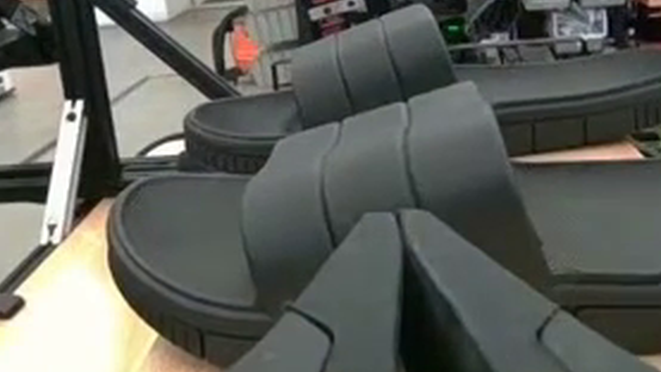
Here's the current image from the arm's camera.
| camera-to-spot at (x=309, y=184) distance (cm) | 23.6 |
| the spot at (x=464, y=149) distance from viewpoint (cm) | 23.2 |
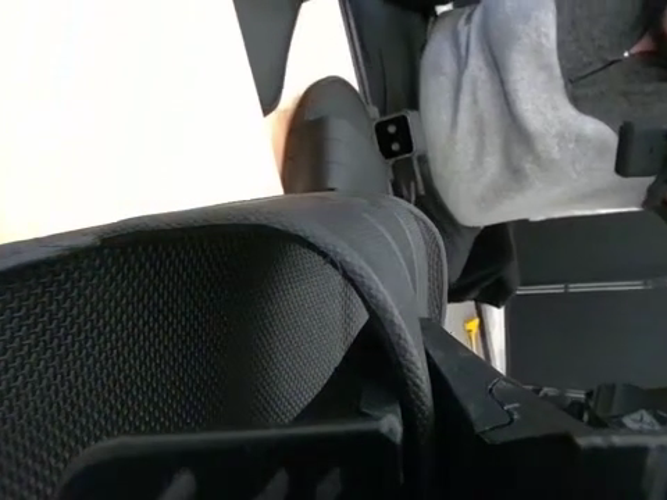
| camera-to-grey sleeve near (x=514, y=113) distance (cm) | 72.6 |
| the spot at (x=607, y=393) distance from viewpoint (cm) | 60.6 |
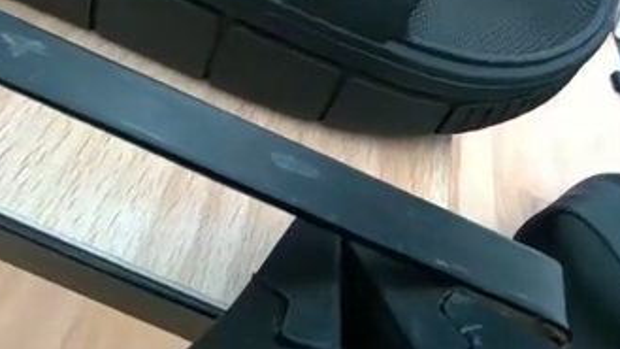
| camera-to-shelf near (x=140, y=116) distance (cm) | 7.9 |
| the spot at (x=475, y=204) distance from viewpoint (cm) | 36.6 |
